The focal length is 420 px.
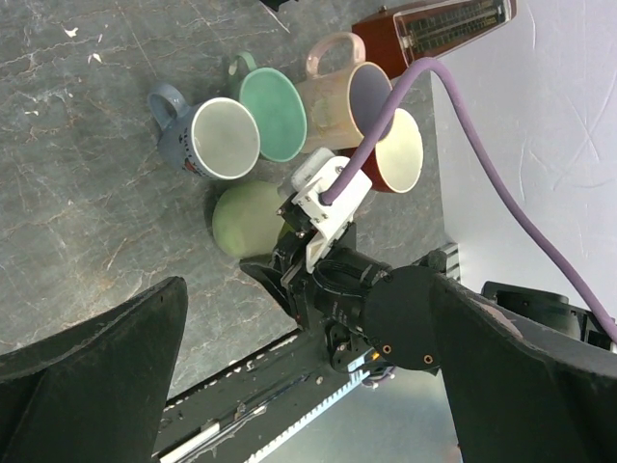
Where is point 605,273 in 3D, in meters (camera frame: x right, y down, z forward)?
(0.491, 0.069, 0.677)

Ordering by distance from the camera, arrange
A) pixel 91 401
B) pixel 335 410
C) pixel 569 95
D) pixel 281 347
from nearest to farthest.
pixel 91 401 → pixel 281 347 → pixel 335 410 → pixel 569 95

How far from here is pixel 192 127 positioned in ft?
1.09

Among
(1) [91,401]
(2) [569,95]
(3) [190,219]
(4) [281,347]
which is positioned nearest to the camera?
(1) [91,401]

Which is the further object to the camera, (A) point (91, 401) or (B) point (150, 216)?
(B) point (150, 216)

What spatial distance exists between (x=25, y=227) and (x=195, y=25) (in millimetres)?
253

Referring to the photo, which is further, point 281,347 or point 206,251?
point 281,347

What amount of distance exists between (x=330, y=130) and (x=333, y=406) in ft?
1.28

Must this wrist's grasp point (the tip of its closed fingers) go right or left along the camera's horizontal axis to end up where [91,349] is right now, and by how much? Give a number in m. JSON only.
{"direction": "left", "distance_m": 0.043}

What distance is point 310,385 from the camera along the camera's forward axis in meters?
0.56

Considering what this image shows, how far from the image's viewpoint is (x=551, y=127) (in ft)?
2.23

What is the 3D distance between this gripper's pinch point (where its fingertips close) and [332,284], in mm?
155

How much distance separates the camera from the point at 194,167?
0.35 metres

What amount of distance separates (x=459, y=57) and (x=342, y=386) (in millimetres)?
605

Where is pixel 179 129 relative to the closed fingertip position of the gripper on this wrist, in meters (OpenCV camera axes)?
(-0.106, -0.104, 0.197)

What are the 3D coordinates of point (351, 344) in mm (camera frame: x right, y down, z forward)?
(62, 165, 604)

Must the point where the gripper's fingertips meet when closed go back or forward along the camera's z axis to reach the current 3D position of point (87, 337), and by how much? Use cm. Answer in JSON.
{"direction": "back", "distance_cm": 5.9}

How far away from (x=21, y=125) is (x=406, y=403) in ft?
2.27

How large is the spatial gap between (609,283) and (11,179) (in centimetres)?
82.1

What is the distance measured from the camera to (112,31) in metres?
0.37

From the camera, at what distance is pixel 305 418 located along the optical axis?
0.56 metres

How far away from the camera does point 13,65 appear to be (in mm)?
320

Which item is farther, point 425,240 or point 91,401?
point 425,240

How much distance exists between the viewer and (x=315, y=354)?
1.859 ft

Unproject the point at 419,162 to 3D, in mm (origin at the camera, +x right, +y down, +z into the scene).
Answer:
(158, -98, 591)

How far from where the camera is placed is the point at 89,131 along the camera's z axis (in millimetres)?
359

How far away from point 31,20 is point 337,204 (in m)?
0.29
